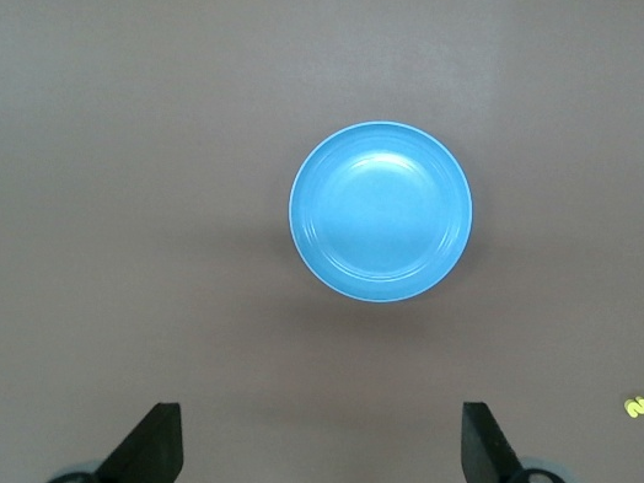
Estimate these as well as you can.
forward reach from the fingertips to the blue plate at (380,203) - 37.4 cm
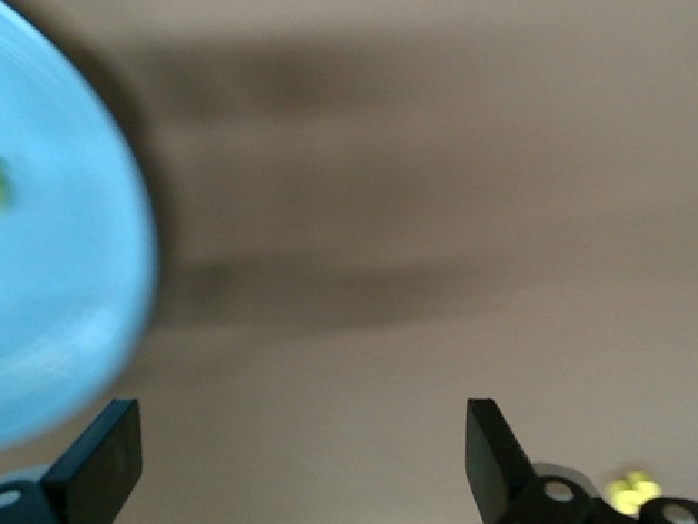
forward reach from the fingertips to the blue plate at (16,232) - 5.0 cm
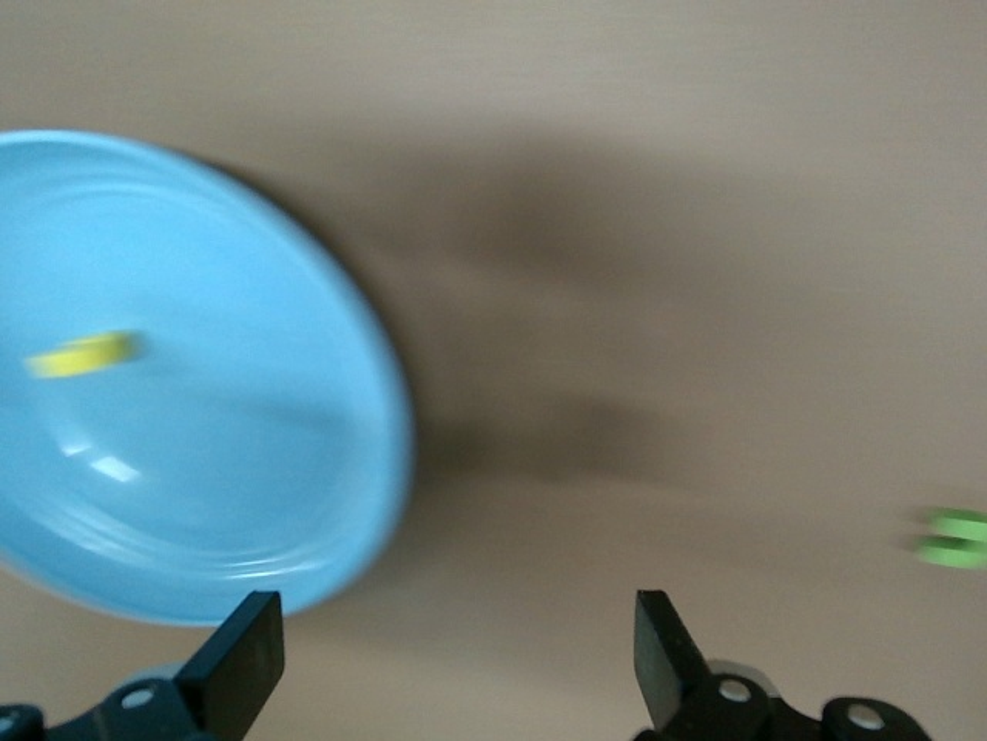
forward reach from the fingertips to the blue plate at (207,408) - 7.3 cm
